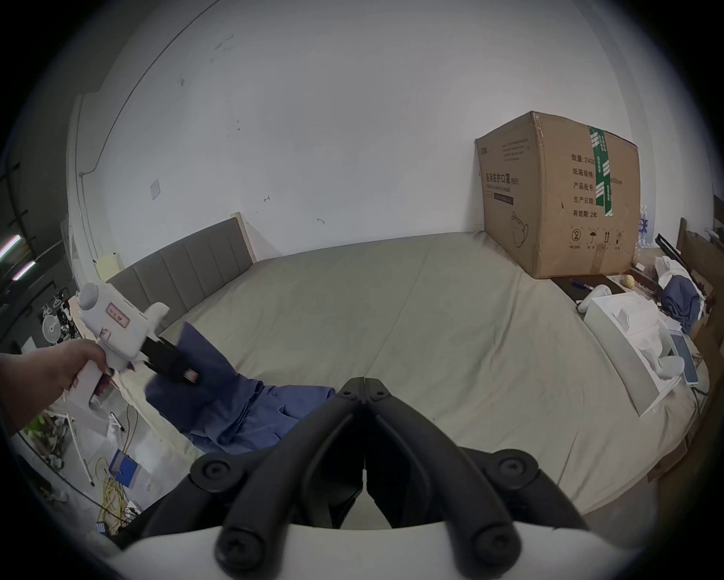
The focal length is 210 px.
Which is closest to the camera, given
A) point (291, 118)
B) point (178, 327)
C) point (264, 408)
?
point (264, 408)

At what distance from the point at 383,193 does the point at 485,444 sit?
113.0 cm

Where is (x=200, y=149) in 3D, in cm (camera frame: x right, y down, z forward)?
(-121.2, -105.8, 108.0)

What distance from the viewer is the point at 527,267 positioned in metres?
0.563

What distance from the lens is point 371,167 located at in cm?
101.4

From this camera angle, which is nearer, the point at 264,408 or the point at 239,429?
the point at 239,429

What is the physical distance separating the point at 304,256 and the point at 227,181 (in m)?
0.830

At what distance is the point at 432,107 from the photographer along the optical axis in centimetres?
78.6

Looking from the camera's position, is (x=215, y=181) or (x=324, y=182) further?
(x=215, y=181)

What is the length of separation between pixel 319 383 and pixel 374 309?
9.86 inches

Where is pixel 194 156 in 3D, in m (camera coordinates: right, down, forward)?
(-1.306, -1.038, 1.113)

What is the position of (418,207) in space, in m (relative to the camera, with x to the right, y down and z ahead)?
(0.306, -0.442, 1.070)

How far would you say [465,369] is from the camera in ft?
1.072

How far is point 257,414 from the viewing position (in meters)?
0.300

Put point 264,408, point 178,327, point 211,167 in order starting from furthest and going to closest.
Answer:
point 211,167 > point 178,327 > point 264,408

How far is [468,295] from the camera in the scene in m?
0.522

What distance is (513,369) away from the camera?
29.4 centimetres

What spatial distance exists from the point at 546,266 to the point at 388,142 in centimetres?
91.9

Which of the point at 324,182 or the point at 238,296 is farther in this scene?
the point at 324,182

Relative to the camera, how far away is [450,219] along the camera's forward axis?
1062 millimetres

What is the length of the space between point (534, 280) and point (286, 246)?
1.345 metres

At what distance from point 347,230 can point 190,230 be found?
1451mm

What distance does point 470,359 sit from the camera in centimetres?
34.3
